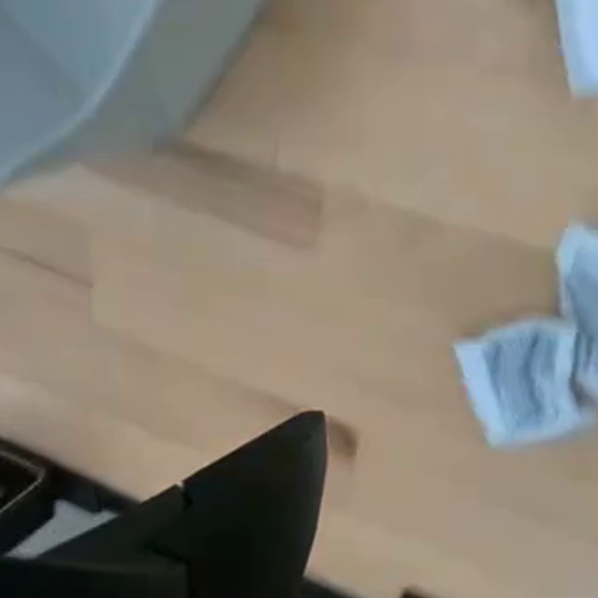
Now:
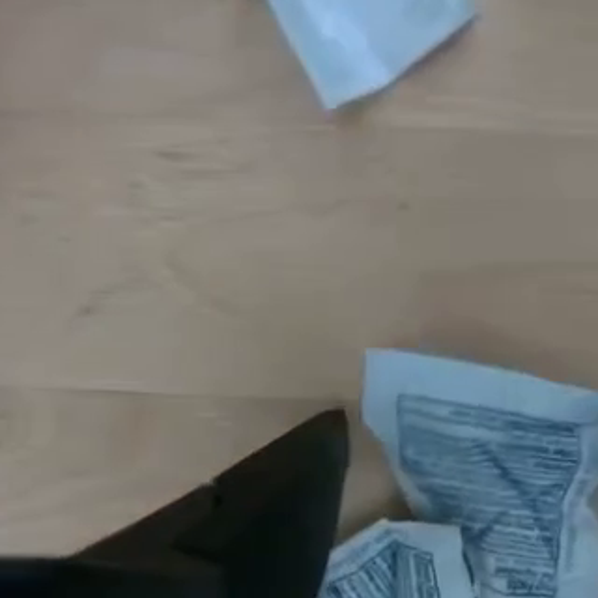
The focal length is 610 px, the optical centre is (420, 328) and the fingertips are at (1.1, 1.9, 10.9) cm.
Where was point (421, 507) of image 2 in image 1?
[567, 312]
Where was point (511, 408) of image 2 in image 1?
out of view
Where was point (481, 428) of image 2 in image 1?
out of view
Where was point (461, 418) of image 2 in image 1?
out of view
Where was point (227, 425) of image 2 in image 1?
[481, 249]
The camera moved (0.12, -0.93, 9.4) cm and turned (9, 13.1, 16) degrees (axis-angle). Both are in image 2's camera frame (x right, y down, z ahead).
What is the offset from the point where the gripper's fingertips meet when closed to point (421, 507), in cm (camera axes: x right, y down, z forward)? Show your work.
Match in image 1: (567, 312)
Lens distortion: small
Without the rotation = (567, 312) rotated by (-9, -13.1, -16) degrees = (430, 387)
Shift in y = 387 - 507 = -120 px
Pixels from centre = 387 - 328 = 59 px
Depth = (focal length · move down - pixels from centre · move ahead) / shift = (610 · (-0.93) - 59 · 9.4) / (-120) = (-567.3 - 554.6) / (-120) = -1121.9 / (-120) = 9.3 cm
Right of the camera = (x - centre x) · depth / focal length = (421 - 420) · 9.3 / 610 = 0.0 cm
Down from the camera = (y - centre y) · depth / focal length = (507 - 328) · 9.3 / 610 = 2.7 cm
Offset = (right, down, depth) - fingertips = (0.0, 2.7, 9.3) - (1.1, 1.9, 10.9) = (-1.1, 0.8, -1.6) cm
Between the fingers? yes
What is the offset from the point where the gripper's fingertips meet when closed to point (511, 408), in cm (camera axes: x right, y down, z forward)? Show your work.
Match in image 1: out of view, so can't triangulate
Estimated depth ≈ 9.1 cm
Right of the camera = (x - centre x) · depth / focal length = (511 - 420) · 9.1 / 610 = 1.4 cm
Down from the camera = (y - centre y) · depth / focal length = (408 - 328) · 9.1 / 610 = 1.2 cm
Offset = (right, down, depth) - fingertips = (1.4, 1.2, 9.1) - (1.1, 1.9, 10.9) = (0.3, -0.7, -1.8) cm
Between the fingers? maybe
